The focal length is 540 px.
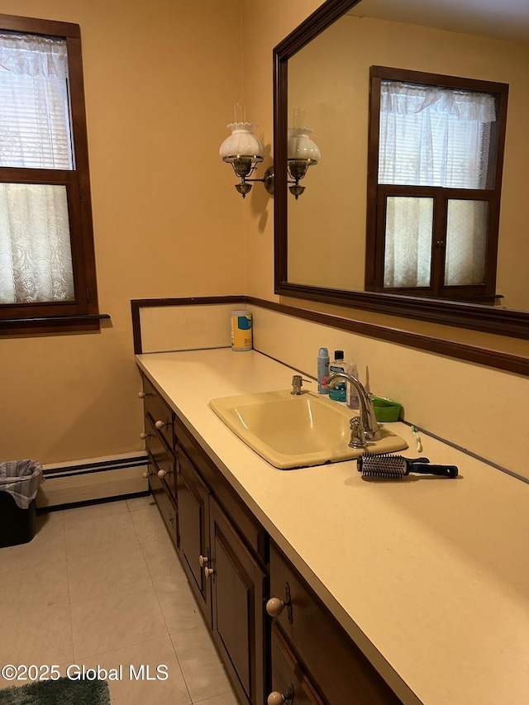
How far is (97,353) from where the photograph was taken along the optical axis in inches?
105

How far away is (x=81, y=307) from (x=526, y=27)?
6.95ft

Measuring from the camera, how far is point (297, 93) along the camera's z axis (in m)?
2.12

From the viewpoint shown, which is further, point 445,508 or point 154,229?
point 154,229

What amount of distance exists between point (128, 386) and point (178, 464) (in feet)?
2.99

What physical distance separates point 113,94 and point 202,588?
7.11 feet

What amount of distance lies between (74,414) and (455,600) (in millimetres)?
2263

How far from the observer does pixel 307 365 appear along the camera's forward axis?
2.14 metres

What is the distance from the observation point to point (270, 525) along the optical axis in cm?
103

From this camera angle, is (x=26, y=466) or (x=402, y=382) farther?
(x=26, y=466)

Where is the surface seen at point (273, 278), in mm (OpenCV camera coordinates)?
(41, -348, 2506)

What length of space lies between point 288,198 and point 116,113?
96 centimetres

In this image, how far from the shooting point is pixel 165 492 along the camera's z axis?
2307mm

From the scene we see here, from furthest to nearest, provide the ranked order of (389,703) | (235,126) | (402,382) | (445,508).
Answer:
1. (235,126)
2. (402,382)
3. (445,508)
4. (389,703)

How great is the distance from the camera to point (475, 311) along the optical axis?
1254 millimetres

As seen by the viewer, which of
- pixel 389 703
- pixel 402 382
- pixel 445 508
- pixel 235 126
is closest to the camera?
pixel 389 703

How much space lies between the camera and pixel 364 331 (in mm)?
1724

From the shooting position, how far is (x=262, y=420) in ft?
5.68

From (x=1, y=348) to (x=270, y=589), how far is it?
1922 mm

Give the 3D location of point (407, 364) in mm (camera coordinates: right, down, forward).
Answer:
(408, 35, 1532)

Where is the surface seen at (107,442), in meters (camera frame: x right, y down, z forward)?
(-0.81, 0.47, 2.78)

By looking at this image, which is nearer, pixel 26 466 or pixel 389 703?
pixel 389 703

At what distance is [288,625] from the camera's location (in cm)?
104
